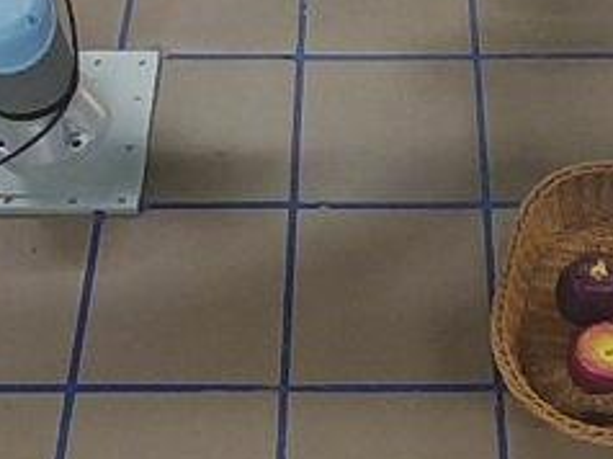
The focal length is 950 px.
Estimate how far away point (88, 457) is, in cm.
102.8
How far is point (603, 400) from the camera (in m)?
1.033
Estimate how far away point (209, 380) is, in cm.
106.8
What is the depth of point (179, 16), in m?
1.338
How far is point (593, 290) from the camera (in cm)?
101.5
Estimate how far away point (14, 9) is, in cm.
102.7
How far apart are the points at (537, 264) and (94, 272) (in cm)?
52.8
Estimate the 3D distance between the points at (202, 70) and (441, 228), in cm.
40.5
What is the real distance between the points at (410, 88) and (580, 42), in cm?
24.8
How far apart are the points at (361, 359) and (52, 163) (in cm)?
46.1
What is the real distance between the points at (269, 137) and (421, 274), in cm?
27.8
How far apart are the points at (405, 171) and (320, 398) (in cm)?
32.0
